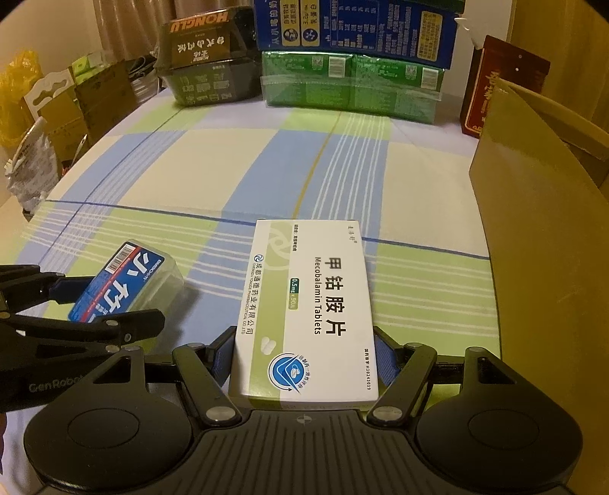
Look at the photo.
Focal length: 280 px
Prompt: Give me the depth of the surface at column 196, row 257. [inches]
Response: Maybe 9.0in.

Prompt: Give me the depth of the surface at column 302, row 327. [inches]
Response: Maybe 5.1in.

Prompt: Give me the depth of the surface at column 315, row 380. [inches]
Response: Maybe 4.5in.

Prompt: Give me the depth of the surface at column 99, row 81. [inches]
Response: Maybe 29.2in.

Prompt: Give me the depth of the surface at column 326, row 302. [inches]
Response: Maybe 5.5in.

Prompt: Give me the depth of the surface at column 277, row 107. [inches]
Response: Maybe 15.8in.

